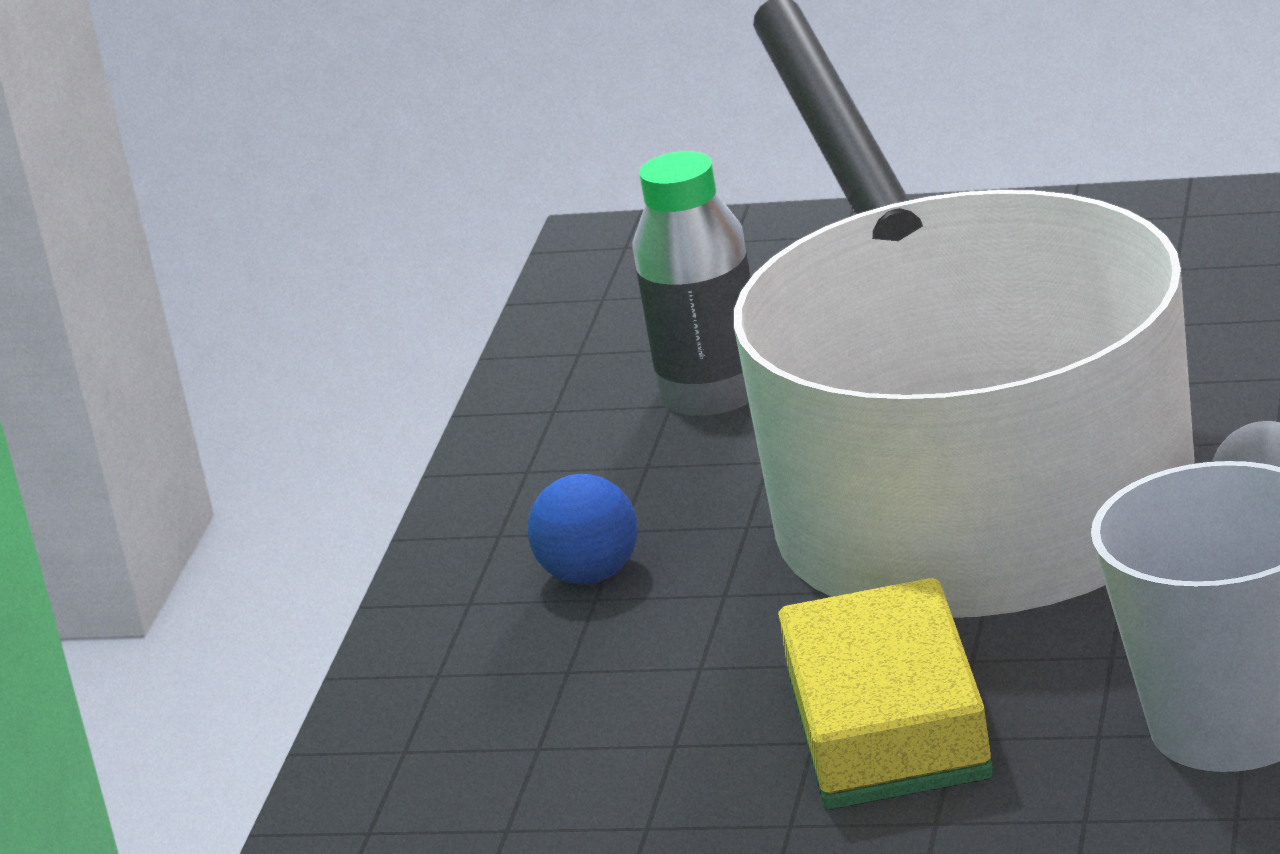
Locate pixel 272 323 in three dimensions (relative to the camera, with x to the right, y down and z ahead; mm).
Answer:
(-340, -96, 3513)

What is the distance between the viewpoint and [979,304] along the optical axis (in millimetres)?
1533

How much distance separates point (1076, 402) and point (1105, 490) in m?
0.04

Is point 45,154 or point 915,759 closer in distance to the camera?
point 915,759

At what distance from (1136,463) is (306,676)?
63.61 inches

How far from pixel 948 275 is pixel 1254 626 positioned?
30.5 centimetres

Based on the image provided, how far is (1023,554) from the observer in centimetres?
140.1

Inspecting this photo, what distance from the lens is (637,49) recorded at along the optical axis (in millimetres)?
3949

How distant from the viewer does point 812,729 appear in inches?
51.60

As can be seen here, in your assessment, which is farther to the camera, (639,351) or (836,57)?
(836,57)

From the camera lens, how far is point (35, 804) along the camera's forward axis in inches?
76.45

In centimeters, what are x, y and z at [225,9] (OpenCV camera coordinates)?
(-46.3, -46.6, 424.0)

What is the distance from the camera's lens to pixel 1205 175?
136.74 inches

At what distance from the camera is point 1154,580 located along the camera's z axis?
125.9 cm

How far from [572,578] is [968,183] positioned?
211.9 centimetres

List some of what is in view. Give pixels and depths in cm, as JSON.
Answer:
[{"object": "ball", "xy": [582, 529], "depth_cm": 145.3}, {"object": "sponge", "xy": [885, 693], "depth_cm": 132.1}]

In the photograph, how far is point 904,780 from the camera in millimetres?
1316

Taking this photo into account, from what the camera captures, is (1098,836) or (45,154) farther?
(45,154)
